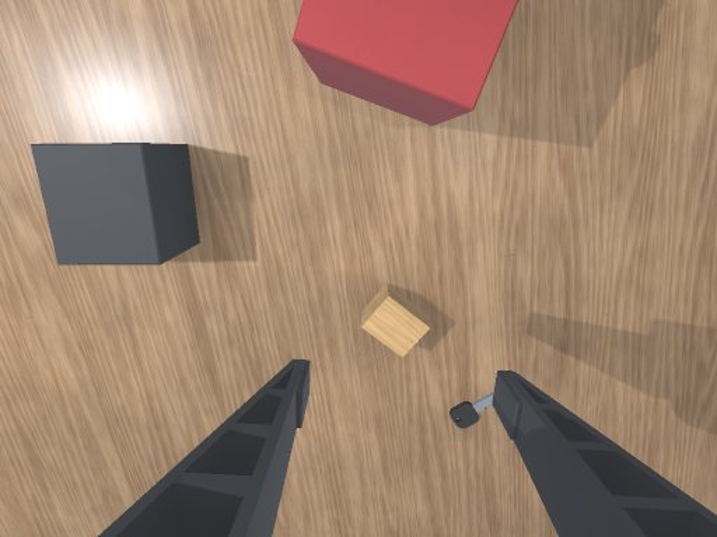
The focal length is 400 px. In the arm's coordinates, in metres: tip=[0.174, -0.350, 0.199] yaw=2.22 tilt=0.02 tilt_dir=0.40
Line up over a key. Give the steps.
Key: pixel (469, 411)
Where the gripper would land: (384, 265)
Error right in the picture ≈ 0.069 m
Error up in the picture ≈ -0.105 m
Picture right, in the arm's axes = (cos(yaw), sin(yaw)) = (cos(2.22), sin(2.22)) = (-0.605, 0.797)
Picture up, in the arm's axes = (-sin(yaw), cos(yaw)) = (-0.797, -0.605)
Move = error right · picture right + error up · picture up = 0.069 · (-0.605, 0.797) + (-0.105) · (-0.797, -0.605) = (0.042, 0.119) m
New position = tip + move = (0.174, -0.350) + (0.042, 0.119) = (0.216, -0.231) m
Distance to move = √(0.042² + 0.119²) = 0.126 m
Lined up before moving (within 0.02 m)? 0.126 ≥ 0.02, so no
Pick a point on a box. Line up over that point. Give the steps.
Box: pixel (405, 51)
Where the gripper would land: (384, 265)
Error right in the picture ≈ -0.004 m
Error up in the picture ≈ 0.107 m
Picture right, in the arm's axes = (cos(yaw), sin(yaw)) = (cos(2.22), sin(2.22)) = (-0.605, 0.797)
Picture up, in the arm's axes = (-sin(yaw), cos(yaw)) = (-0.797, -0.605)
Move = error right · picture right + error up · picture up = -0.004 · (-0.605, 0.797) + 0.107 · (-0.797, -0.605) = (-0.083, -0.068) m
New position = tip + move = (0.174, -0.350) + (-0.083, -0.068) = (0.091, -0.418) m
Distance to move = √((-0.083)² + (-0.068)²) = 0.107 m
Lined up before moving (within 0.02 m)? 0.107 ≥ 0.02, so no
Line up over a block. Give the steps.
Block: pixel (394, 320)
Where the gripper would land: (384, 265)
Error right in the picture ≈ 0.007 m
Error up in the picture ≈ -0.028 m
Picture right, in the arm's axes = (cos(yaw), sin(yaw)) = (cos(2.22), sin(2.22)) = (-0.605, 0.797)
Picture up, in the arm's axes = (-sin(yaw), cos(yaw)) = (-0.797, -0.605)
Move = error right · picture right + error up · picture up = 0.007 · (-0.605, 0.797) + (-0.028) · (-0.797, -0.605) = (0.018, 0.023) m
New position = tip + move = (0.174, -0.350) + (0.018, 0.023) = (0.192, -0.327) m
Distance to move = √(0.018² + 0.023²) = 0.029 m
Lined up before moving (within 0.02 m)? 0.029 ≥ 0.02, so no
